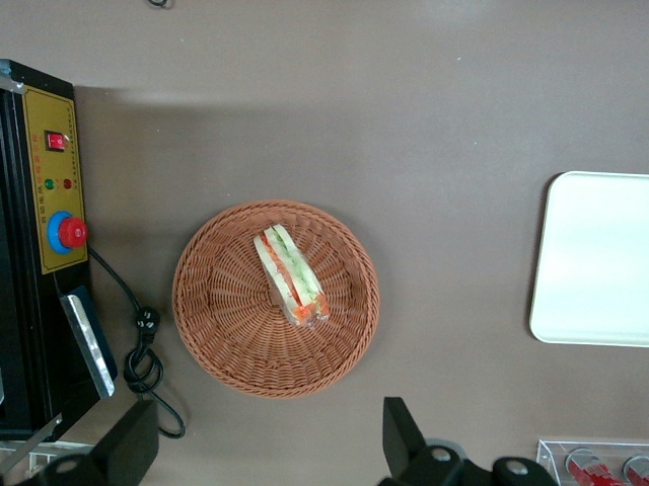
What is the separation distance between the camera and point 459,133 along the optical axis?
1.882ft

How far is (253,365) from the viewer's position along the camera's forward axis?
0.596 meters

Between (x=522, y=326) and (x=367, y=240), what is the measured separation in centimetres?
28.1

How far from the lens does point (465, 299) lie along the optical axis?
0.610 m

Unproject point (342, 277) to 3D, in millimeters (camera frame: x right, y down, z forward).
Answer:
(22, 44, 585)

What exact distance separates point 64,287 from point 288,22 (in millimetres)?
483

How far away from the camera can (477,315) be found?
61.3cm

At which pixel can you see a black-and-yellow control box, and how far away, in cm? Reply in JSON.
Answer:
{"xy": [56, 193], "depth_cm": 51.7}

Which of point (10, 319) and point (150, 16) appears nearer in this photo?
point (10, 319)

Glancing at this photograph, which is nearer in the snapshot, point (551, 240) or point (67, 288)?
point (67, 288)

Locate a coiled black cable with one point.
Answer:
[142, 355]

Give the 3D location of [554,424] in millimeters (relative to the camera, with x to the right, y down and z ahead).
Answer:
(371, 289, 639)

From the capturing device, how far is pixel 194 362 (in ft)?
2.062

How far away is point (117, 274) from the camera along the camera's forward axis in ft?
1.989

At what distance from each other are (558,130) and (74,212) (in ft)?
2.326

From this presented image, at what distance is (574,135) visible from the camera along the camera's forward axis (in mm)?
572

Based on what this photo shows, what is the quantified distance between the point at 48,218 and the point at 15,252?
0.061 m

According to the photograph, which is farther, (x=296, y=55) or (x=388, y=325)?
(x=388, y=325)

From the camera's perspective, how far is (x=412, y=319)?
615 millimetres
